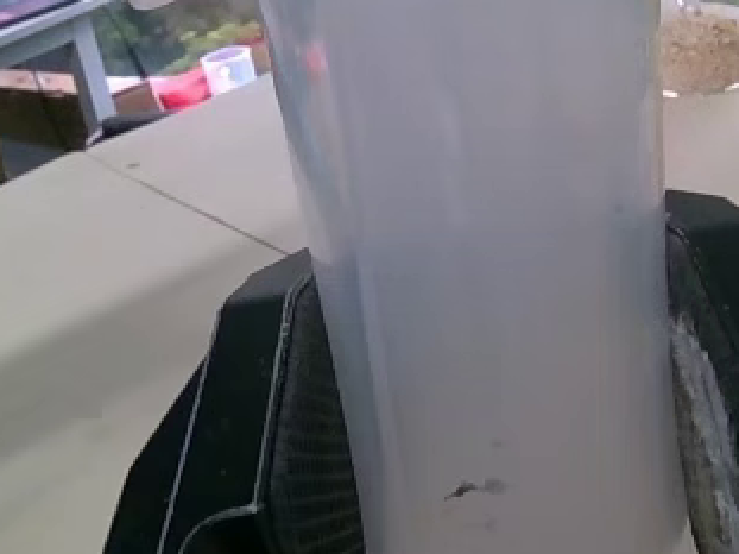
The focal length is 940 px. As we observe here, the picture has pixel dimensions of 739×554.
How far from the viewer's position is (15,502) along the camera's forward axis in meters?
0.297

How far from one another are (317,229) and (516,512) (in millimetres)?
30

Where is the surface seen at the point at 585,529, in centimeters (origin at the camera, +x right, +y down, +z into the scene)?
(1.9, 2.2, 8.2)

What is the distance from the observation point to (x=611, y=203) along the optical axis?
0.245ft

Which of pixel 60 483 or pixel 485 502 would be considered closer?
pixel 485 502

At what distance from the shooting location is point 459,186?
0.238 ft

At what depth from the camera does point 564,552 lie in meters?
0.082

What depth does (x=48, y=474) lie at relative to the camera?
12.10 inches

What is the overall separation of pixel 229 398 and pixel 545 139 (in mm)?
31

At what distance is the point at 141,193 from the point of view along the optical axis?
52.1cm

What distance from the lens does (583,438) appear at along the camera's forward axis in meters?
0.080

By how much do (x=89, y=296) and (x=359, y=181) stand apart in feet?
1.200

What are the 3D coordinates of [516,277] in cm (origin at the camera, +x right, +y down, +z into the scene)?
(1.2, 0.0, 7.5)

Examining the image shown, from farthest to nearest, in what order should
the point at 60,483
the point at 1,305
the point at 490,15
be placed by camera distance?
1. the point at 1,305
2. the point at 60,483
3. the point at 490,15

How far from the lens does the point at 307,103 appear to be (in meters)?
0.074

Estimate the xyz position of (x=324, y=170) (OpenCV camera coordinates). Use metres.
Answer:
(-0.004, -0.009, 0.076)

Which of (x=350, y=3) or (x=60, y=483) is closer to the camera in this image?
(x=350, y=3)

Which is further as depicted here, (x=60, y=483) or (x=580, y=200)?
(x=60, y=483)

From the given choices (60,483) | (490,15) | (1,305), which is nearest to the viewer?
(490,15)

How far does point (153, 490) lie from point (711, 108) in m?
0.451

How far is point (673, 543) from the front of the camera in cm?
8.5

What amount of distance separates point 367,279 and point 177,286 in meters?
0.351
